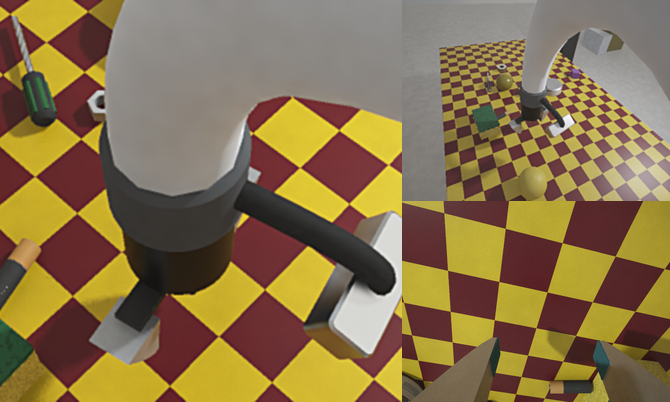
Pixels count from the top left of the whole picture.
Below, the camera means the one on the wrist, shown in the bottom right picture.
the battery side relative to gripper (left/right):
right
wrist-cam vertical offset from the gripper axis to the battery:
0.10 m down
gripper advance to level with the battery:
0.03 m
